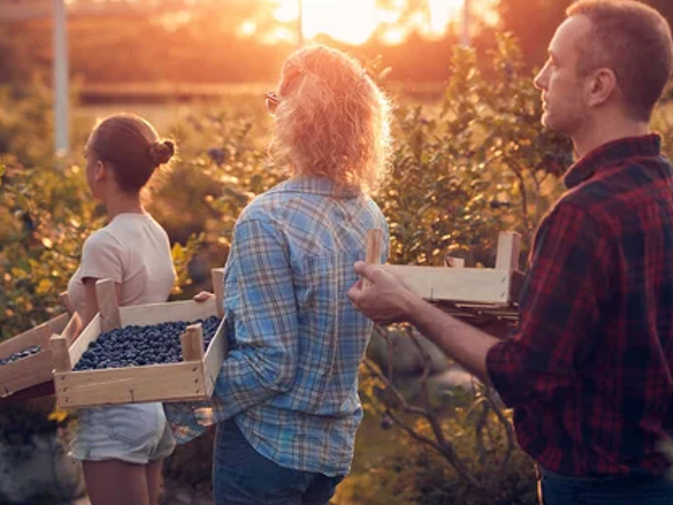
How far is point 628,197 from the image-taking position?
1.96 m

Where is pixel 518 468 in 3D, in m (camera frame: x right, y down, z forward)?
(0.67, 0.79, 4.00)

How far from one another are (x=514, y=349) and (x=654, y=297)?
0.27m

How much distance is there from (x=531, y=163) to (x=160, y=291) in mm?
1701

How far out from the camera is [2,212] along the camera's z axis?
206 inches

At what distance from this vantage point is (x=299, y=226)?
246 cm

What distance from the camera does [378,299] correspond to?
7.14 ft

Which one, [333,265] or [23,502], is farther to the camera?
[23,502]

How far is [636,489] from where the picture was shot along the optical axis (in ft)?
6.73

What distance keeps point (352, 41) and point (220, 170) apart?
0.84 meters

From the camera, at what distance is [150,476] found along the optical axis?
10.7 feet

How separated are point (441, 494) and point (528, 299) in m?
2.13

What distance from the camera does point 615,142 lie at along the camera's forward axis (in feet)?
6.67

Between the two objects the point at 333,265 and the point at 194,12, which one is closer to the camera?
the point at 333,265

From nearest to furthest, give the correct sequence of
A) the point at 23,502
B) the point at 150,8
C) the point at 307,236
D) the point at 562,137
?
the point at 307,236 → the point at 562,137 → the point at 23,502 → the point at 150,8

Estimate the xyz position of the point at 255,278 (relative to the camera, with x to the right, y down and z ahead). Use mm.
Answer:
(-182, 58, 2427)

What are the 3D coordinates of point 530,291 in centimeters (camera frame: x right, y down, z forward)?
(35, 7, 196)

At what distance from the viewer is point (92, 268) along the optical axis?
315 centimetres

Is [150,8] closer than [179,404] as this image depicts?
No

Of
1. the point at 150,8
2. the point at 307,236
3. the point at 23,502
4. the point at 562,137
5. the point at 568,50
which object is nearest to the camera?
the point at 568,50

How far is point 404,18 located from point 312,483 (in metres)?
5.64

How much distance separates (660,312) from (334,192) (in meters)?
0.85

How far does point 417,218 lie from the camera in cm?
377
